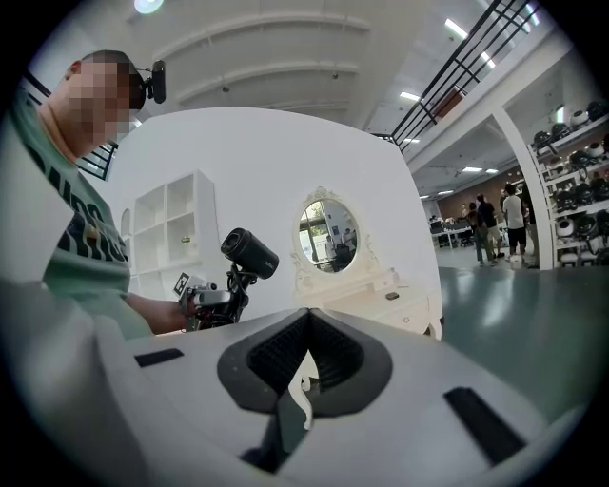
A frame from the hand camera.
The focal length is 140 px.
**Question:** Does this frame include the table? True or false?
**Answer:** True.

